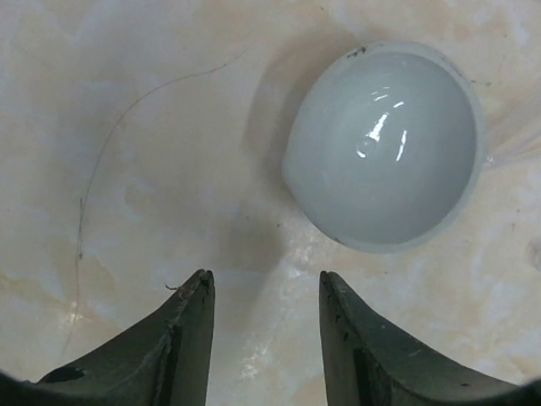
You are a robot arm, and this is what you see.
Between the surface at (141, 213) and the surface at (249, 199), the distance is 4 cm.
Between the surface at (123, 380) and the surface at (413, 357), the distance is 5 cm.
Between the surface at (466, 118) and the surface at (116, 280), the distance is 12 cm.
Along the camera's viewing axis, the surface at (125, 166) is 15 cm out.
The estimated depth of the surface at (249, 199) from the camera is 16 cm.
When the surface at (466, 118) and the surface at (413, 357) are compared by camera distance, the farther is the surface at (466, 118).
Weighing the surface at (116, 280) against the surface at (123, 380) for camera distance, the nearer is the surface at (123, 380).
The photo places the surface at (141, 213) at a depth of 15 cm.
